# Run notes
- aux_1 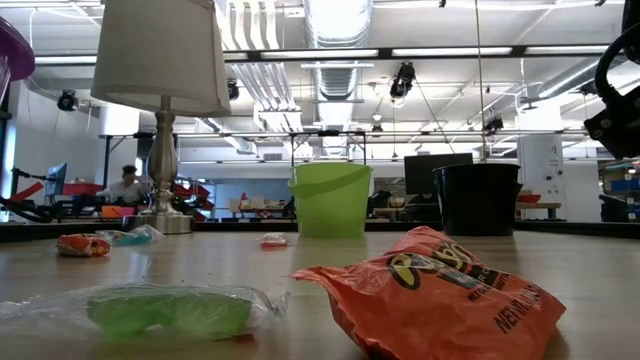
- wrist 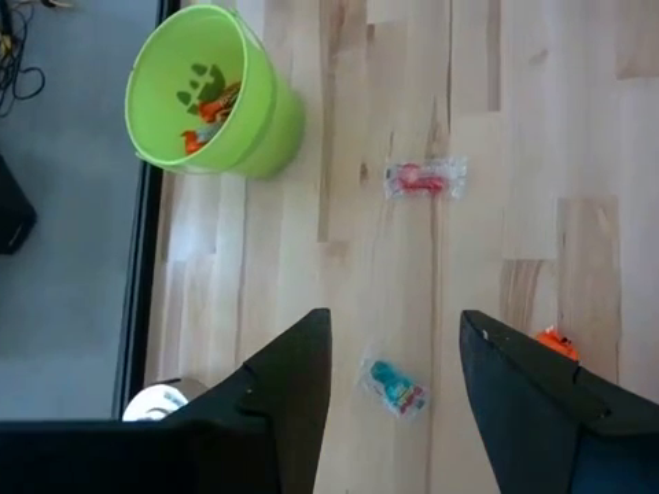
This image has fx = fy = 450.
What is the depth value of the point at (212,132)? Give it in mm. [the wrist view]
Around 457 millimeters

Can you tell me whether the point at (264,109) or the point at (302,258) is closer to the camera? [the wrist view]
The point at (264,109)

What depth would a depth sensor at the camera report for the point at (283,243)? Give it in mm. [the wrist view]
Around 467 millimeters

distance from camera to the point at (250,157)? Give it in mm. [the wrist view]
Around 421 millimeters

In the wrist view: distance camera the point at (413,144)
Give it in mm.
Around 410 millimeters

